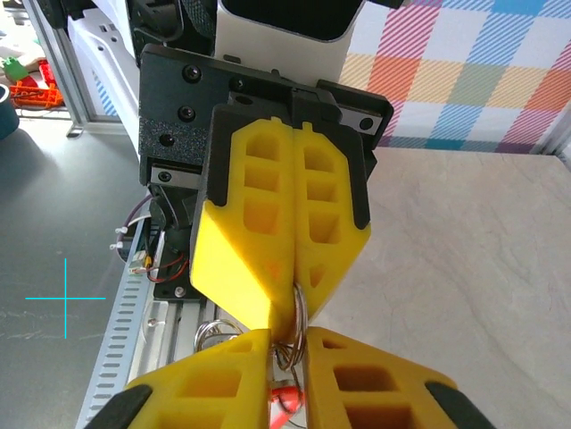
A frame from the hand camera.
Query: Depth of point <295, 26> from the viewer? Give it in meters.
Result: 0.114
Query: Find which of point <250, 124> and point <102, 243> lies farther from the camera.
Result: point <102, 243>
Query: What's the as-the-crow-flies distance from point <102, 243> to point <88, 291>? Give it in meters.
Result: 0.080
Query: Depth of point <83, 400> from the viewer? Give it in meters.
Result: 0.376
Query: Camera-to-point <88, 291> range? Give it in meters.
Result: 0.458
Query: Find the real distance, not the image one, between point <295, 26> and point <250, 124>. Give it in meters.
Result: 0.037
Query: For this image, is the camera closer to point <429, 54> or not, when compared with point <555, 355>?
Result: nope
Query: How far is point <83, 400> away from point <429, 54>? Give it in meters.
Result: 0.748
